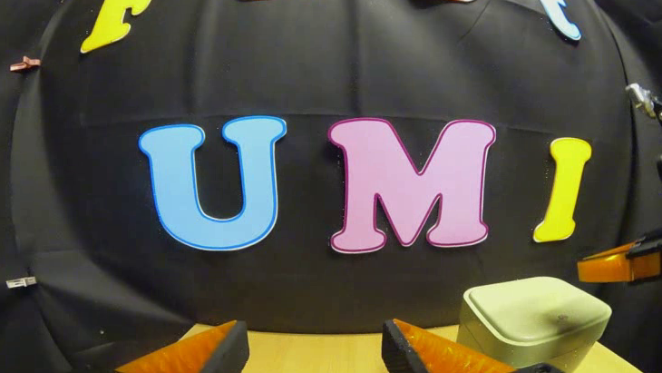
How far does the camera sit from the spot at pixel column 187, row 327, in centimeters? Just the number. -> 68.8
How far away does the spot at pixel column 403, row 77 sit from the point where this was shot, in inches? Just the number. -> 20.9
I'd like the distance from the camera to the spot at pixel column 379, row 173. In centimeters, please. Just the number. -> 55.9
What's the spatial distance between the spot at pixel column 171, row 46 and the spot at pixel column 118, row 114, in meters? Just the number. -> 0.216
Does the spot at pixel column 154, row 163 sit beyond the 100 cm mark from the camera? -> No
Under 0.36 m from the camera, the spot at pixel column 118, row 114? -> No
